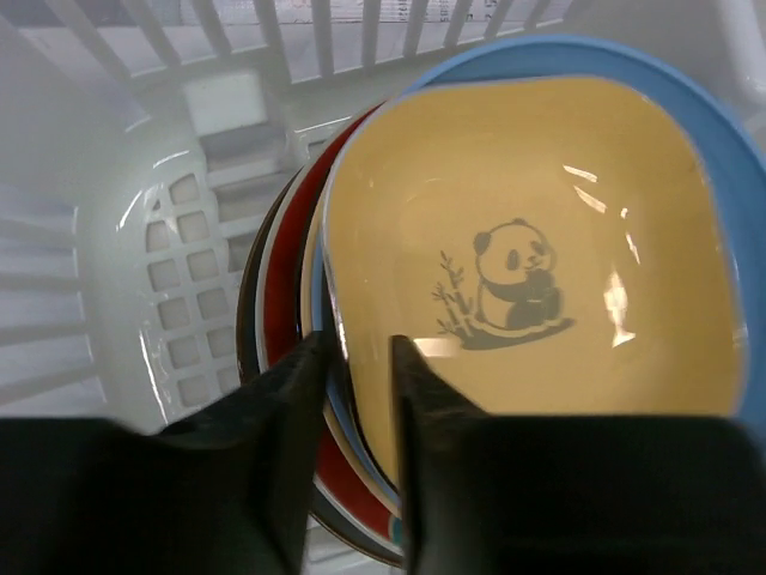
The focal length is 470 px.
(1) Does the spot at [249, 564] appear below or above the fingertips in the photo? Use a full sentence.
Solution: In the photo, the spot at [249, 564] is below the fingertips.
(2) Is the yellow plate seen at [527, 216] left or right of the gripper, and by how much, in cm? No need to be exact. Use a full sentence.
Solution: Measured left/right from the fingertips, the yellow plate seen at [527, 216] sits 6 cm to the right.
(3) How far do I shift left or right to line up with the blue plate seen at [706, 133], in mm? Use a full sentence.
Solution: To be in line with the blue plate seen at [706, 133], the fingertips should slide 131 mm to the right.
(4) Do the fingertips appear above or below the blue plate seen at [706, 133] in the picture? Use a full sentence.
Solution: In the picture, the fingertips are below the blue plate seen at [706, 133].
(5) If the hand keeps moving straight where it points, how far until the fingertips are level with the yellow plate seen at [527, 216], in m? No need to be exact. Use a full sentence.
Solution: The remaining forward travel before the fingers are even with the yellow plate seen at [527, 216] is 0.06 m.
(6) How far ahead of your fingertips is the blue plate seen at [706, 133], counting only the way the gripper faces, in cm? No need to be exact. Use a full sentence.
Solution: The blue plate seen at [706, 133] lies ahead of the gripper tips, along the gripper axis, by 8 cm.
